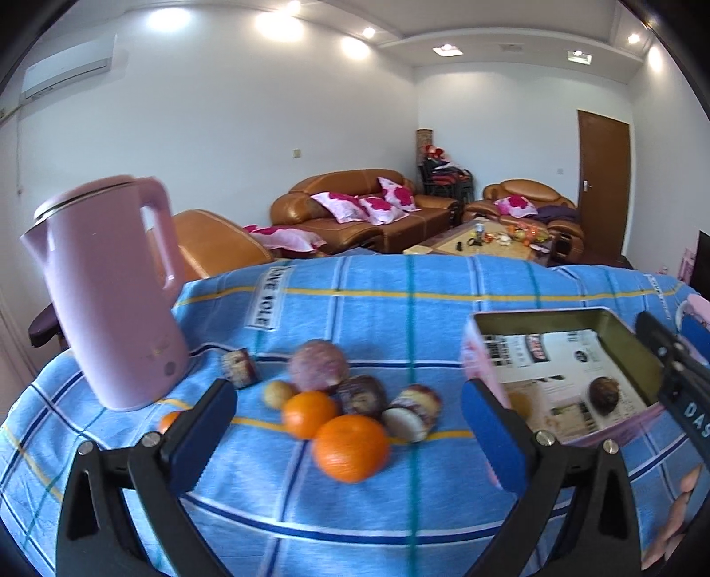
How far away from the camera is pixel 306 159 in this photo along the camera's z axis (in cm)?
241.2

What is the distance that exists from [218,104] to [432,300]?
236.2cm

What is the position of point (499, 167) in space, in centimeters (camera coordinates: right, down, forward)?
(223.9, -199.1, 316.9)

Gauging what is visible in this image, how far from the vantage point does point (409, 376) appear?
229 mm

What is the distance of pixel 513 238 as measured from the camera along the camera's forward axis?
1.594m

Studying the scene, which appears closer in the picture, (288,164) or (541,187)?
(288,164)

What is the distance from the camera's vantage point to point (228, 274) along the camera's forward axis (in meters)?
0.326

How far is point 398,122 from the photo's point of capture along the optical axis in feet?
10.726

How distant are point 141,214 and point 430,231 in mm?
2673

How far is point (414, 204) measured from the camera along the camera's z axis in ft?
9.290

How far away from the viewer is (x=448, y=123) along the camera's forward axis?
131.67 inches

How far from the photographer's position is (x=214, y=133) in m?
1.662

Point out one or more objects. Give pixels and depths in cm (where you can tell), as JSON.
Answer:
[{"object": "large round orange", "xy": [352, 447], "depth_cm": 14.0}, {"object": "round reddish-purple fruit", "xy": [317, 365], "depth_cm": 19.9}, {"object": "dark wrinkled fruit", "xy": [362, 394], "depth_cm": 18.8}, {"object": "blue checked tablecloth", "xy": [377, 310], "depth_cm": 27.9}, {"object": "smaller orange", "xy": [309, 412], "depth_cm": 17.0}, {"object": "tall pink plastic kettle", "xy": [106, 292]}]

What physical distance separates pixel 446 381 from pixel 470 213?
324.5 cm

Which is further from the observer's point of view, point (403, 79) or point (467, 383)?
point (403, 79)

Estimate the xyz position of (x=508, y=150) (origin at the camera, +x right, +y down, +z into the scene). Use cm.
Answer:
(233.8, -222.1, 296.0)

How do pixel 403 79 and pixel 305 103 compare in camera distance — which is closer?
pixel 305 103

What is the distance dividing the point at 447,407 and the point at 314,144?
9.293 ft
